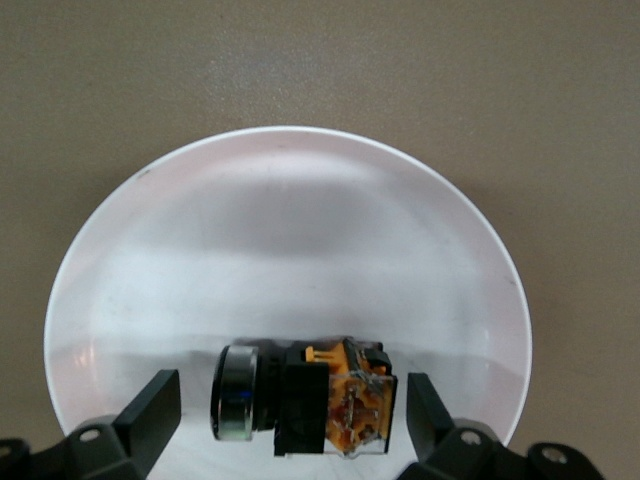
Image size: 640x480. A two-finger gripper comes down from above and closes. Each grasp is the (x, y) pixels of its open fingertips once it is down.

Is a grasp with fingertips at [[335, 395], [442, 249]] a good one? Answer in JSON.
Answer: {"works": false, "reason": "finger_hits_object"}

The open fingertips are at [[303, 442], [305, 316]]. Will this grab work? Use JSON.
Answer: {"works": true}

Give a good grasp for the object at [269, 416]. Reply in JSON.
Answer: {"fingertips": [[263, 456], [362, 293]]}

